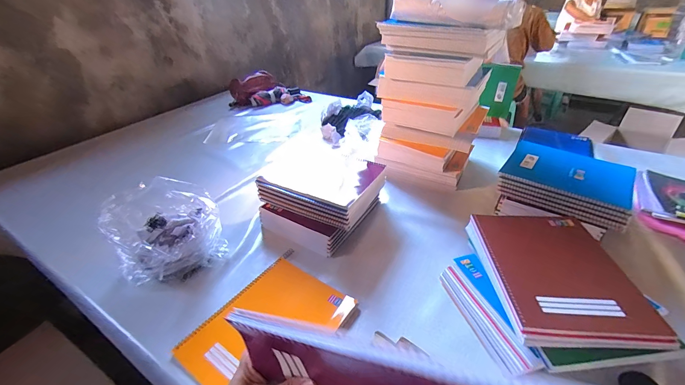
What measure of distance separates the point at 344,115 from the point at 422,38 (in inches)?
20.44

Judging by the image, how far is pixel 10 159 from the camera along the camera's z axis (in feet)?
4.02

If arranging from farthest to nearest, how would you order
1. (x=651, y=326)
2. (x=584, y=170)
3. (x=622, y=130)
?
(x=622, y=130) > (x=584, y=170) > (x=651, y=326)

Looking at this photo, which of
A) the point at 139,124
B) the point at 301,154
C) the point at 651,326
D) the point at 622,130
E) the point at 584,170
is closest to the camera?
the point at 651,326

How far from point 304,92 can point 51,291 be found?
1.24 meters

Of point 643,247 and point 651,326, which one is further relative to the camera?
point 643,247

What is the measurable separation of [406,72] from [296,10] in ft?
4.73

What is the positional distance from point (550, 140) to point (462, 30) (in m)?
0.62

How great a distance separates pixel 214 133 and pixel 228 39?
28.49 inches

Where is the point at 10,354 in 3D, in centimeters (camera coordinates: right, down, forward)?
(-92.2, 45.1, 84.9)

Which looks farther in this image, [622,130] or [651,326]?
[622,130]

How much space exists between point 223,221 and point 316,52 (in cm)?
181.0

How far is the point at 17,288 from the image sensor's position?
1.03 meters

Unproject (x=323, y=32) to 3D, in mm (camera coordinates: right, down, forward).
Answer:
(-137, -1132, 2159)

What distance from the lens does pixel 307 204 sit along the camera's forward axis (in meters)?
0.68

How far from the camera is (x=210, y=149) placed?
109.4cm

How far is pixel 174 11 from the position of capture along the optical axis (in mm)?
1327

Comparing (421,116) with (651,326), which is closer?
(651,326)

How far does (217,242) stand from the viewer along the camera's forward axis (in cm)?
67.0

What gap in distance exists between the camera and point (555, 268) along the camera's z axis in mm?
548

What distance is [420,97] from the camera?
2.583ft

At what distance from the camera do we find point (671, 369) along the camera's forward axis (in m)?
0.45

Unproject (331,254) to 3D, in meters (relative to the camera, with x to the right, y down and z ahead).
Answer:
(-0.024, 0.136, 0.666)
